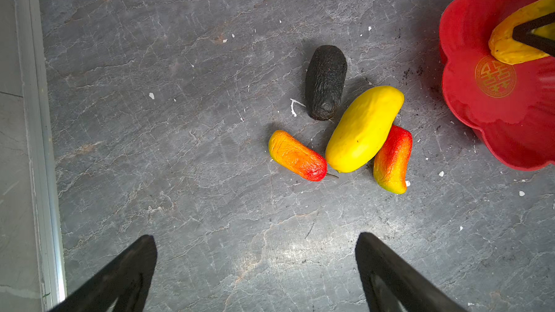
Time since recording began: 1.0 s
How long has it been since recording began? It has been 1.0 s since recording began.
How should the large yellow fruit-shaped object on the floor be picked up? Gently, around its middle
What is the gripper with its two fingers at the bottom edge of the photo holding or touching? It isn't holding or touching anything; its two fingers are apart and empty.
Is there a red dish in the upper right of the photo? Yes, there is
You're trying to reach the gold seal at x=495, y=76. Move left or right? right
